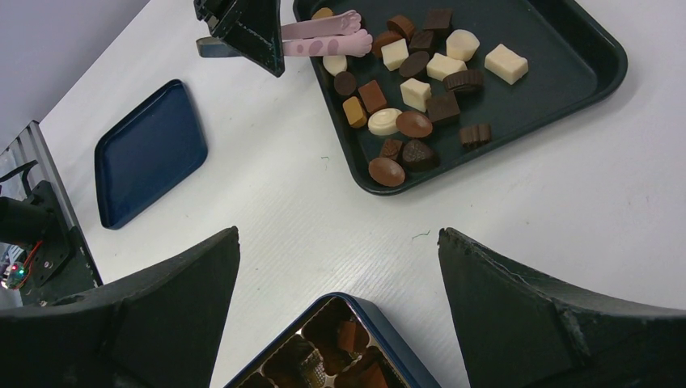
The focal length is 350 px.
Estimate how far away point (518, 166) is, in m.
0.29
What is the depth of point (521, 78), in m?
0.32
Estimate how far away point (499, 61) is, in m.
0.32
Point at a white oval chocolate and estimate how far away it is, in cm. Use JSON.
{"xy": [382, 120], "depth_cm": 34.8}
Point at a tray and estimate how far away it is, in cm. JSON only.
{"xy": [150, 149], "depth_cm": 51.0}
